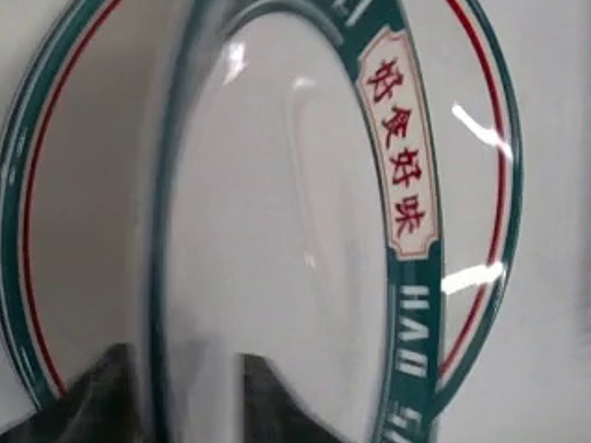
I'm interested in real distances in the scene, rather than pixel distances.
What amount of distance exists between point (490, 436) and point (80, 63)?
0.880ft

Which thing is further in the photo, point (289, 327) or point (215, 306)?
point (289, 327)

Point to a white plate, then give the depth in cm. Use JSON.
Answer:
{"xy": [308, 204], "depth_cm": 25.6}

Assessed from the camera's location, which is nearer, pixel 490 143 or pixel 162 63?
pixel 162 63

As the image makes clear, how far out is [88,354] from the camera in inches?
8.90

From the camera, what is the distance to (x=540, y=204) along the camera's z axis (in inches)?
14.09

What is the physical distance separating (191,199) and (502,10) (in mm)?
172

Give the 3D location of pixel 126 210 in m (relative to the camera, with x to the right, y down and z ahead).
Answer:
(-0.054, -0.004, 0.229)

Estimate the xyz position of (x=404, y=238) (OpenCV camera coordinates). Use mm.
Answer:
(40, 7, 280)

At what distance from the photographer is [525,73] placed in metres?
0.336

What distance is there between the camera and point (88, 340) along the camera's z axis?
0.740 ft

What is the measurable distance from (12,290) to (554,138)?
258 mm

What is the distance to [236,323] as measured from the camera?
0.242 meters

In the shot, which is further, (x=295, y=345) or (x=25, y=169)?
(x=295, y=345)

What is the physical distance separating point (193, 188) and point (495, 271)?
6.48 inches

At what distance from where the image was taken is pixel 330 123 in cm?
25.3

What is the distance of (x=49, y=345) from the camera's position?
8.60 inches

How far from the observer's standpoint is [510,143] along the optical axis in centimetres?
32.7
